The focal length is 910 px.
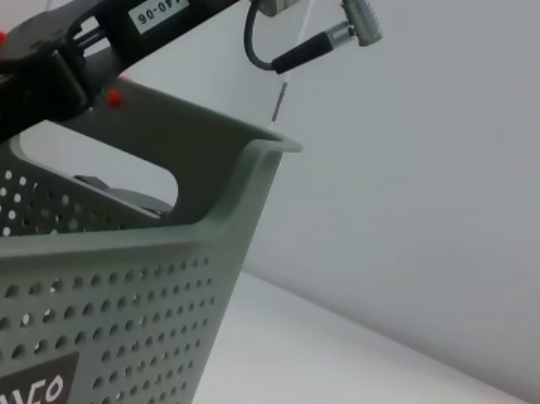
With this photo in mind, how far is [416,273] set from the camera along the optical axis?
3.023 feet

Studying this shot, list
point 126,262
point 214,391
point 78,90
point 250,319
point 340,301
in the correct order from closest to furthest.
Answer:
point 126,262 → point 78,90 → point 214,391 → point 250,319 → point 340,301

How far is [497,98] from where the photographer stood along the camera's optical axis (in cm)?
88.3

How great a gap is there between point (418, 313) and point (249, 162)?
0.59m

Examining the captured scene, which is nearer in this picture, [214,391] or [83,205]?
[83,205]

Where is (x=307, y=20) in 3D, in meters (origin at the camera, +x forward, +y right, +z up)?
(0.943, 0.039, 0.189)

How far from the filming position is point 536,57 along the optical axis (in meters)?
0.87

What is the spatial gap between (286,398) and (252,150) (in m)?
0.34

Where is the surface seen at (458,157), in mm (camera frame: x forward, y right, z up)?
(899, 182, 43)

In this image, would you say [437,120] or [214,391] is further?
[437,120]

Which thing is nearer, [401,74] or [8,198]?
[8,198]

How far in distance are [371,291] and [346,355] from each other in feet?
0.46

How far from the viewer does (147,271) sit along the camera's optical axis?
32.7 centimetres

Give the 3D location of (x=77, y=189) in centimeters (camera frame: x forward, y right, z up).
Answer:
(49.5, -10.6, 0.7)

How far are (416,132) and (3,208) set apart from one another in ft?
1.66

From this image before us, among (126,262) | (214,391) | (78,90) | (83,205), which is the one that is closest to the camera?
(126,262)

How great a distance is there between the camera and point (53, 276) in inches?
10.83

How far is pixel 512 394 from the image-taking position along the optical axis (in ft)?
2.94

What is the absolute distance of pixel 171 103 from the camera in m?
0.47

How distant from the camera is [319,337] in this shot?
2.753 ft

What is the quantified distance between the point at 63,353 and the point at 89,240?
0.04m

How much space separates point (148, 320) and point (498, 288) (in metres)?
0.61

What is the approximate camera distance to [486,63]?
0.88 meters
